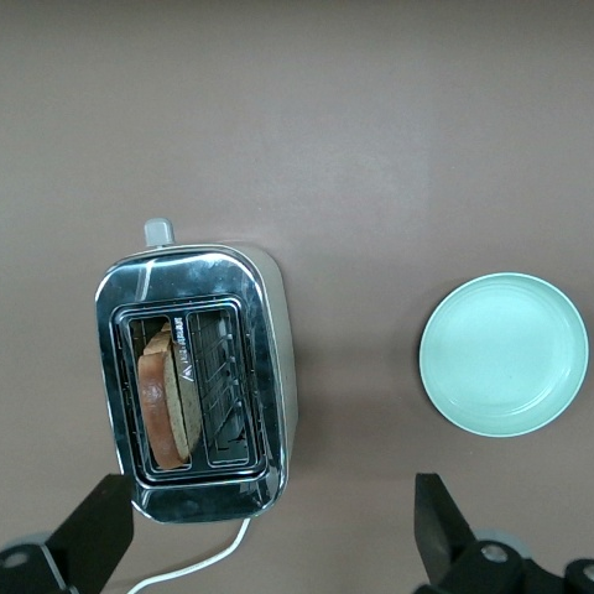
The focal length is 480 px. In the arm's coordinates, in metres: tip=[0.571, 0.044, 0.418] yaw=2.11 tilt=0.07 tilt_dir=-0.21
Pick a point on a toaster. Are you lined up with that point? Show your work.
Toaster: at (212, 297)
Spot straight below the gripper: (314, 304)
Offset right in the picture ≈ -0.079 m
Offset up in the picture ≈ 0.033 m
Picture right, in the arm's axes = (cos(yaw), sin(yaw)) = (cos(2.11), sin(2.11)) = (-0.513, 0.858)
Picture up, in the arm's axes = (-sin(yaw), cos(yaw)) = (-0.858, -0.513)
Move = offset right × picture right + offset up × picture up = -0.079 × (-0.513, 0.858) + 0.033 × (-0.858, -0.513) = (0.012, -0.085) m
Goal = tip + move = (0.571, 0.044) + (0.012, -0.085) = (0.583, -0.041) m
Distance to move = √(0.012² + (-0.085)²) = 0.086 m
Lined up (within 0.02 m)? 0.086 ≥ 0.02, so no
